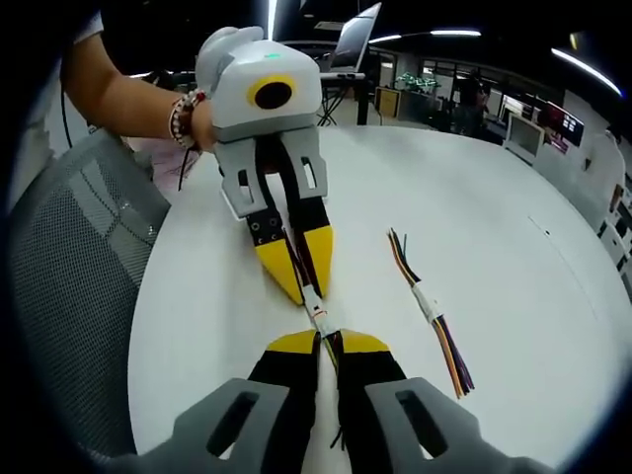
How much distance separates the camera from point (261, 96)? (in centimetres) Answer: about 8.8cm
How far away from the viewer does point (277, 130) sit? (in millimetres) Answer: about 132mm
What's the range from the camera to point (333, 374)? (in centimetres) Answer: about 11.0cm
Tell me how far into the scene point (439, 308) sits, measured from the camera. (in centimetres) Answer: about 13.0cm
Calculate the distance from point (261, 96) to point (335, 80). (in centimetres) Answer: about 46.8cm
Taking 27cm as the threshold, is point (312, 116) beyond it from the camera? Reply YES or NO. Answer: NO
